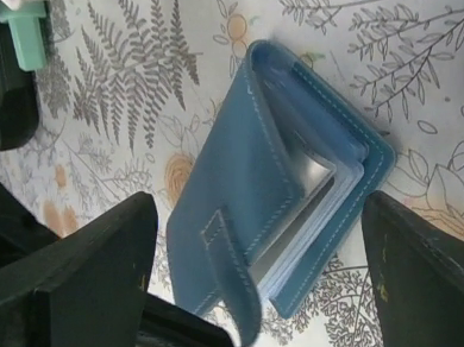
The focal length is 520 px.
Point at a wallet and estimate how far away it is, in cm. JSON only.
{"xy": [258, 176], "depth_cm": 17.6}
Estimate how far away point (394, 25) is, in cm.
17.5
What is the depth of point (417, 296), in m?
0.10
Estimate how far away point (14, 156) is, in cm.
48.7
